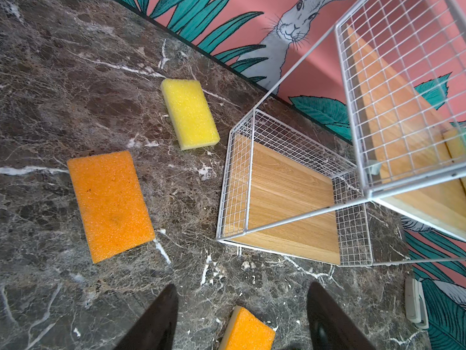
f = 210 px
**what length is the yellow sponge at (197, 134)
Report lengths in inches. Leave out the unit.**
4.6

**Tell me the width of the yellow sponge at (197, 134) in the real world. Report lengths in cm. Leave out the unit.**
6.9

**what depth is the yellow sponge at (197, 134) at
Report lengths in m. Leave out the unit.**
0.357

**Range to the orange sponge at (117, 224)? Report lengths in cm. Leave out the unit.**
25.5

